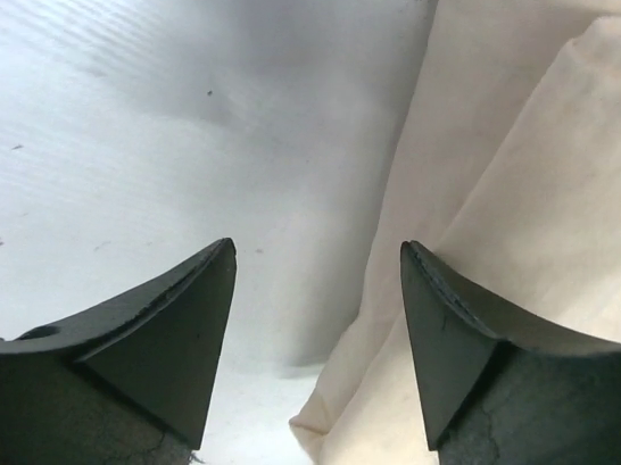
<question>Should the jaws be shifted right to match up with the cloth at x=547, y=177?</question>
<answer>Yes</answer>
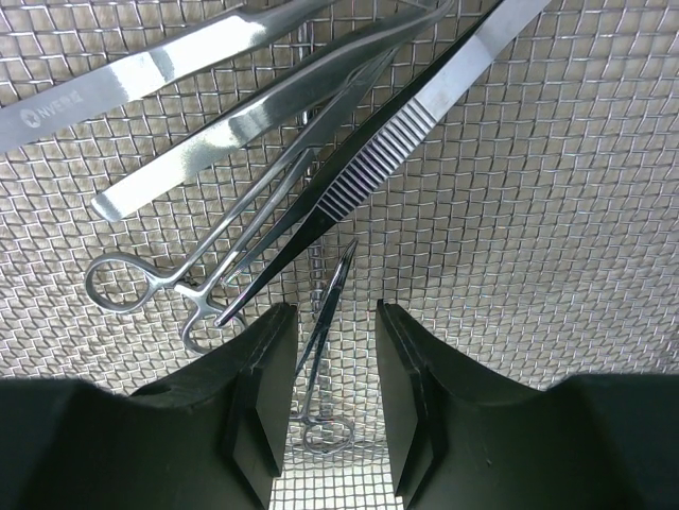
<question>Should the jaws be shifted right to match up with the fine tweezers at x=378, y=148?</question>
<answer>Yes</answer>
